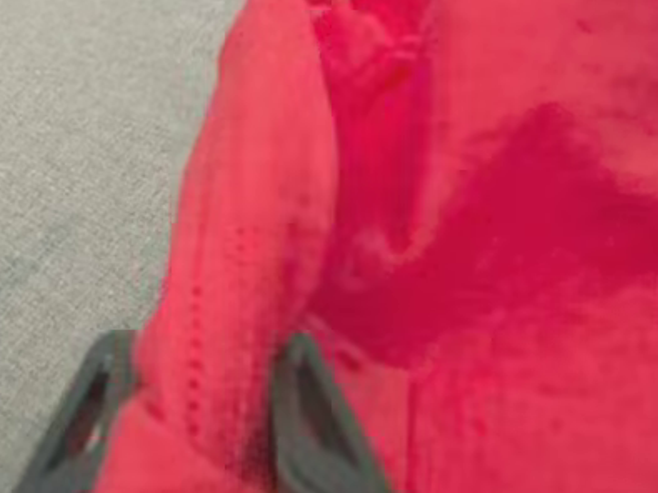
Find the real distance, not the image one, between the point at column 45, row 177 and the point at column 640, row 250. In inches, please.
7.6 in
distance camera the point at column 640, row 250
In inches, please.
6.3 in
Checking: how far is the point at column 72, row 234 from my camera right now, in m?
0.251 m
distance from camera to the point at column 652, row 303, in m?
0.159 m
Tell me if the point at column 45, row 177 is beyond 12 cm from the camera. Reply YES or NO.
YES
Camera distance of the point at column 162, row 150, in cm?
26.7 cm
